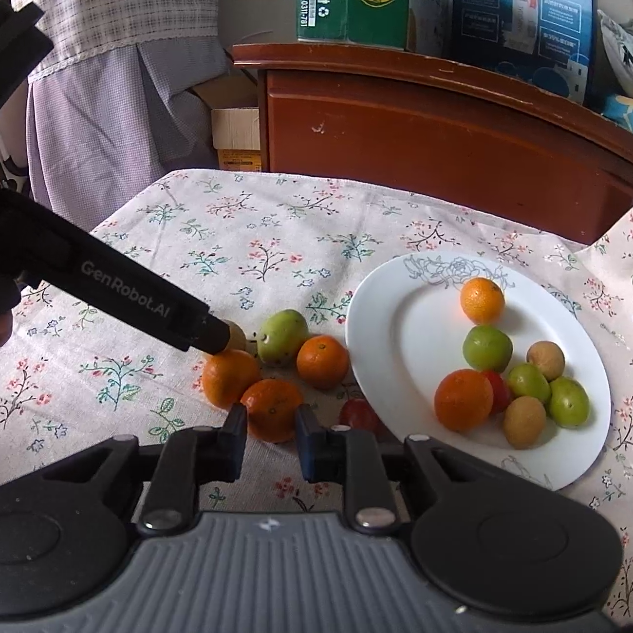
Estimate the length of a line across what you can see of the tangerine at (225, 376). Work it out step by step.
Actual size ≈ 3.1 cm
Edge pixels: (205, 396), (249, 354)
Size in pixels = √((249 - 205)² + (396 - 354)²) = 61 px
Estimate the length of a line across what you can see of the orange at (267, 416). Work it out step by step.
Actual size ≈ 2.6 cm
Edge pixels: (261, 440), (277, 378)
Size in pixels = √((277 - 261)² + (440 - 378)²) = 64 px
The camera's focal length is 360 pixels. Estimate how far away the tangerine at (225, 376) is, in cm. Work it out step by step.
Distance from the camera = focal length · actual size / size in pixels = 360 · 3.1 / 61 = 18.3 cm
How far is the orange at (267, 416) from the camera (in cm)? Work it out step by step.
Distance from the camera = focal length · actual size / size in pixels = 360 · 2.6 / 64 = 14.6 cm
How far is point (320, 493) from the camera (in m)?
0.16
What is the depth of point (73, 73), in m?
0.40
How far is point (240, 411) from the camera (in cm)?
12.5
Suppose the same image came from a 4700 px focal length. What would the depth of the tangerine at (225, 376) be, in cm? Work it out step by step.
Distance from the camera = focal length · actual size / size in pixels = 4700 · 3.1 / 61 = 238.9 cm
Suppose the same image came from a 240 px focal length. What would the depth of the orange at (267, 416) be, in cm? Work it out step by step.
Distance from the camera = focal length · actual size / size in pixels = 240 · 2.6 / 64 = 9.8 cm
